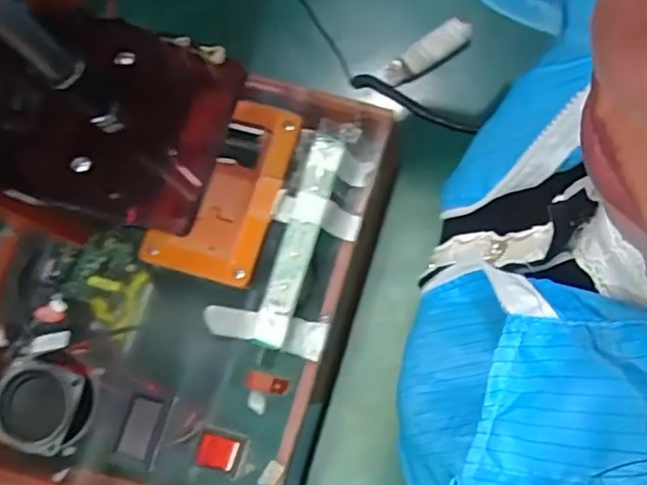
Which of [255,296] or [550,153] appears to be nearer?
[550,153]

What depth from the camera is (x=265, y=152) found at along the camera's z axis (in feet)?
1.390

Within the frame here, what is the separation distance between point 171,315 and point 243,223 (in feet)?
0.260

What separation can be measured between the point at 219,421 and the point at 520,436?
233 mm

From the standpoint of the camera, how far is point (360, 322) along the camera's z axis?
475 millimetres

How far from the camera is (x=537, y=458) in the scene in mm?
196

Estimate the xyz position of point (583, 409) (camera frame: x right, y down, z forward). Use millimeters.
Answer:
(85, 55, 187)

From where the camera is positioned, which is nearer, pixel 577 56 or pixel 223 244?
pixel 577 56

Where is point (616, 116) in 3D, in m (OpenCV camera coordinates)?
(0.044, -0.019, 0.087)

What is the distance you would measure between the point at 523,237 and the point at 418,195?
0.229m

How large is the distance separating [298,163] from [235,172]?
43mm

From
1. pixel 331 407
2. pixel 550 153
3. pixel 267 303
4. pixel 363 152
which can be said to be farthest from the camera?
pixel 331 407

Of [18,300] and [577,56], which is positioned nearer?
[577,56]

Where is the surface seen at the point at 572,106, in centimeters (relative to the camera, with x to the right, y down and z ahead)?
(10.4, -5.7, 24.4)

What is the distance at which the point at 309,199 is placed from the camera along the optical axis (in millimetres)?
388

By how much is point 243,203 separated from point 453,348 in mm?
189

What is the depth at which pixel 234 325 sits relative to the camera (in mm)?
406

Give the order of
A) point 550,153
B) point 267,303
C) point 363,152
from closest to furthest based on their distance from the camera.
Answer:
point 550,153 < point 267,303 < point 363,152

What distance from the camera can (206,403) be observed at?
39.6 cm

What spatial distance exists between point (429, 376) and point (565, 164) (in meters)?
0.125

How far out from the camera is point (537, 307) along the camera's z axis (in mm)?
219

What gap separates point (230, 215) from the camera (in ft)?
1.372

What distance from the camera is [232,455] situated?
38.3 cm
